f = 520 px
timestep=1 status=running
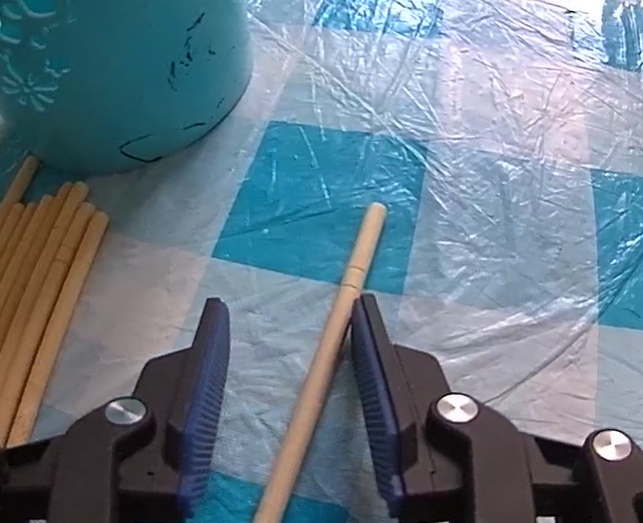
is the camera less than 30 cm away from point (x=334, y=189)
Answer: Yep.
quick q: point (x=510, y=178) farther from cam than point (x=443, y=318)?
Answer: Yep.
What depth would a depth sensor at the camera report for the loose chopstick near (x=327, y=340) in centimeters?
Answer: 12.9 cm or so.
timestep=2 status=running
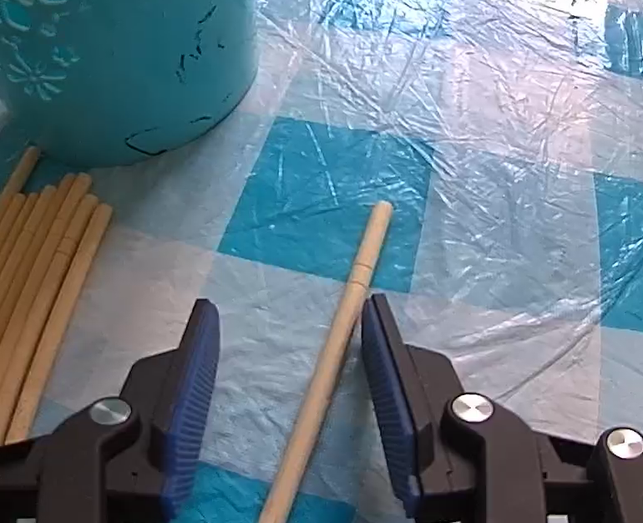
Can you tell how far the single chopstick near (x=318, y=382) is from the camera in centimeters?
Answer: Depth: 12.3 cm.
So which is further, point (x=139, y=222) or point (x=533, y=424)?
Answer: Probably point (x=139, y=222).
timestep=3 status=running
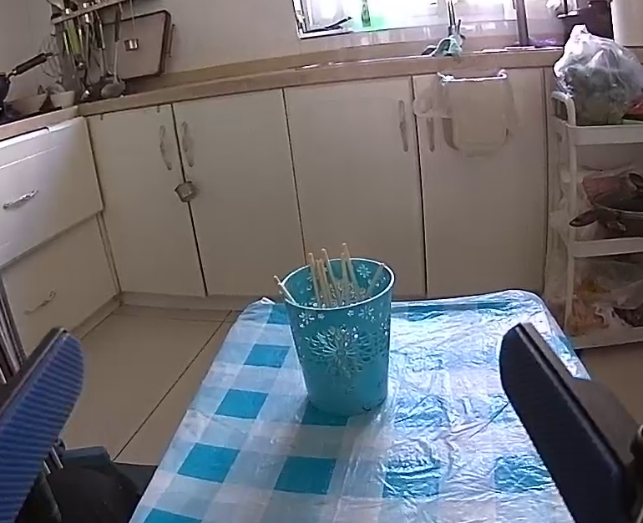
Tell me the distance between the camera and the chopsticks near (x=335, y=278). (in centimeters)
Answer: Maybe 64.3 cm.
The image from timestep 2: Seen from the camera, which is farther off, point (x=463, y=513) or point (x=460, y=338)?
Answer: The more distant is point (x=460, y=338).
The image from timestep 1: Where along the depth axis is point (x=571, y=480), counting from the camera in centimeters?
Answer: 7.3 cm, roughly.
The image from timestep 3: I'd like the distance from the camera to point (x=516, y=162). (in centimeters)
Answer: Depth: 133.4 cm.
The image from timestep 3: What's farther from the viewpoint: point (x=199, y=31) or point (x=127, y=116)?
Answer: Point (x=199, y=31) is farther.
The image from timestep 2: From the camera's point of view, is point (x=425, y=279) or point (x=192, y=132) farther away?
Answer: Point (x=192, y=132) sits farther back.
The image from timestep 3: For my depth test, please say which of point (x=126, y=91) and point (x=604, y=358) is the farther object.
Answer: Point (x=126, y=91) is further.
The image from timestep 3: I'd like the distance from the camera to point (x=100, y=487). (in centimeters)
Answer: I'd estimate 46.3 cm.
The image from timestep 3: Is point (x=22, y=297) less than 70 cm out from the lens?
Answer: Nope.
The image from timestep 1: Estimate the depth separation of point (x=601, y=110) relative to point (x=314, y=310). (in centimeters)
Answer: About 2.7 cm.
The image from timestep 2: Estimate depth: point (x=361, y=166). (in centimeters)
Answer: Somewhere near 15.8 cm.
